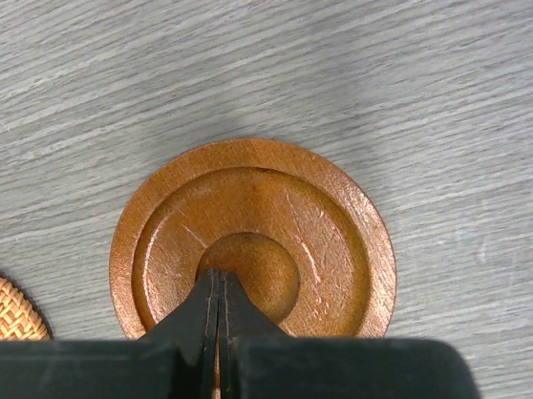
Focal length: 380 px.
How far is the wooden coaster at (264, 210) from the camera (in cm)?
14.1
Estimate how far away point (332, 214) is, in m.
0.14
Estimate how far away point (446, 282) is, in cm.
14.3
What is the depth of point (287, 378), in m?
0.03
